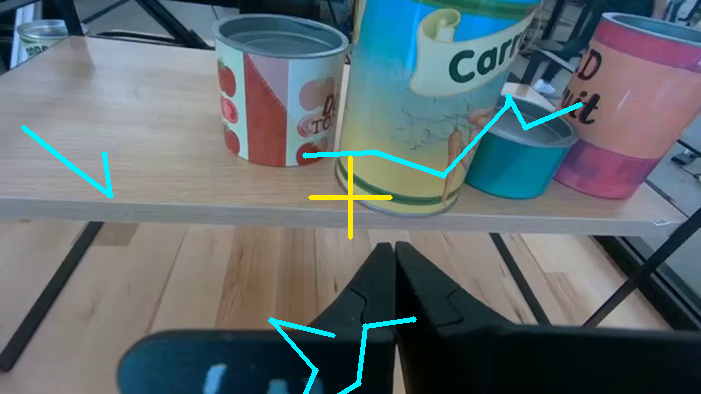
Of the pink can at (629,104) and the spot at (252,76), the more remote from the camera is the pink can at (629,104).
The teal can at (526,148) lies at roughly 17.2 cm from the camera.
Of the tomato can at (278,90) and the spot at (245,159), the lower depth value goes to the tomato can at (278,90).
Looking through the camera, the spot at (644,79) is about 16.9 cm away.
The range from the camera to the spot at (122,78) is 23.8 cm.
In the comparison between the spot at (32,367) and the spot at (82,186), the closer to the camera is the spot at (82,186).
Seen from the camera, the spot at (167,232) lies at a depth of 33.1 cm.
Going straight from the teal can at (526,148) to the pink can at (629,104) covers 5.9 cm.
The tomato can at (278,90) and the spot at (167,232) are 24.2 cm apart.
